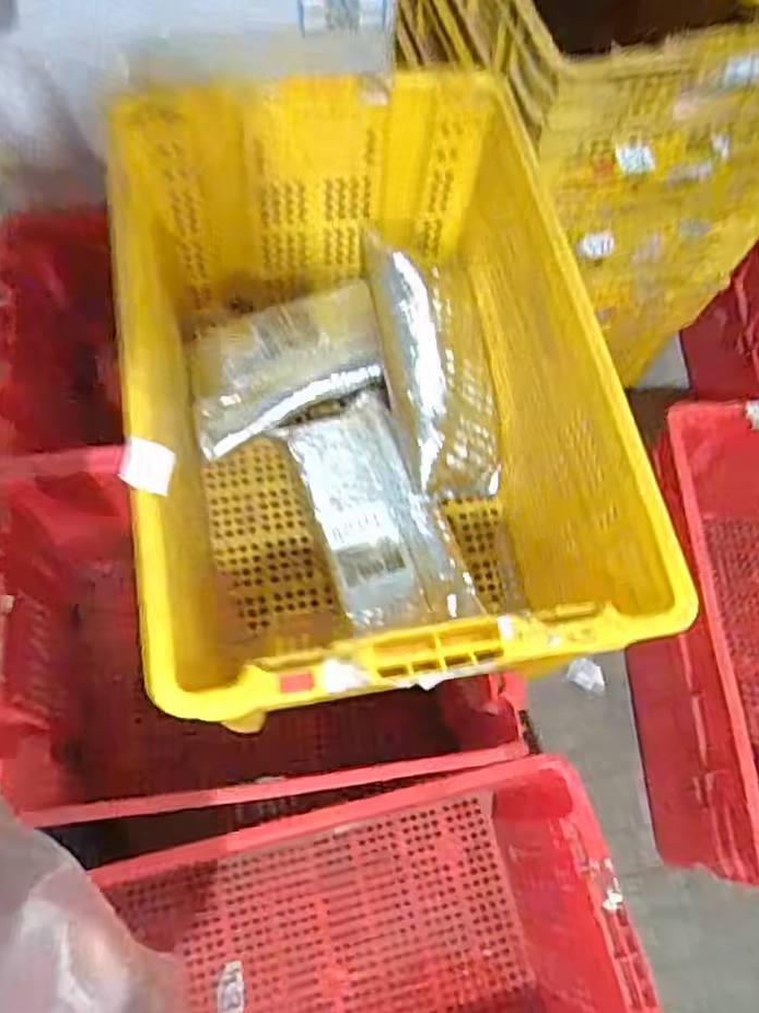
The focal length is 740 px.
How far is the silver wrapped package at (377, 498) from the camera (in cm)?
81.9
